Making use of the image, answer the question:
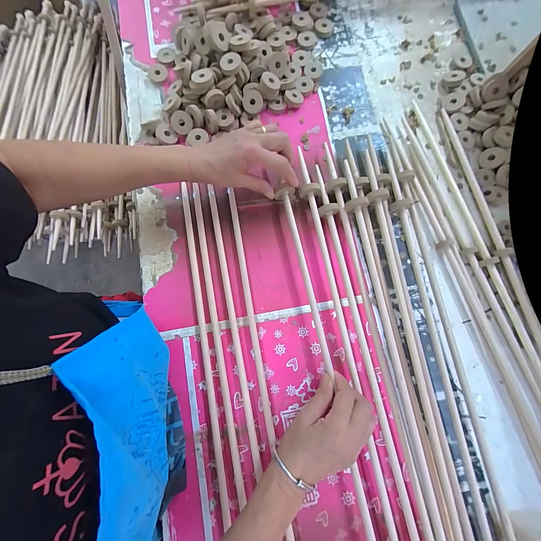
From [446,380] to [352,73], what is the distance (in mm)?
553

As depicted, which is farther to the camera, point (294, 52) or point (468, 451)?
point (294, 52)

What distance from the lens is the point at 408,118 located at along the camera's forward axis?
441mm

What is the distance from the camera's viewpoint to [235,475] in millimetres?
335

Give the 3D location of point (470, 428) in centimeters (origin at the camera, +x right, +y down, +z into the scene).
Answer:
(29.0, 22.9, 35.1)

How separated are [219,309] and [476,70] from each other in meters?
0.636

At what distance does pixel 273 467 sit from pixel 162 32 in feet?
2.462

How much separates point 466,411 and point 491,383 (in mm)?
58

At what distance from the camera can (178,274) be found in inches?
15.24

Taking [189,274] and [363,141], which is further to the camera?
[363,141]

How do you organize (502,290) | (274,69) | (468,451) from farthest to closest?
(274,69)
(502,290)
(468,451)

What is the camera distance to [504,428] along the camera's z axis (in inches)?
13.89

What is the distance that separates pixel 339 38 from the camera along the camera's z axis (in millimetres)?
471

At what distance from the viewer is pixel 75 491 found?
0.545ft

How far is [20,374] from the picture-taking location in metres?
0.150

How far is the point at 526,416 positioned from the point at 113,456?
1.710ft

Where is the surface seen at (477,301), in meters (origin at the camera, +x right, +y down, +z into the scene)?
(0.328, 0.049, 0.384)

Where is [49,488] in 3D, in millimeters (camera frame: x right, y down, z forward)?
(-140, 138, 154)

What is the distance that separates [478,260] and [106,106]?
1.024 m

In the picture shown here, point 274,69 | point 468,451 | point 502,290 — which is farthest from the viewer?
point 274,69

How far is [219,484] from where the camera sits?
33.1cm

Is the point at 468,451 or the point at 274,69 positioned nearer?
the point at 468,451

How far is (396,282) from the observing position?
1.285 feet
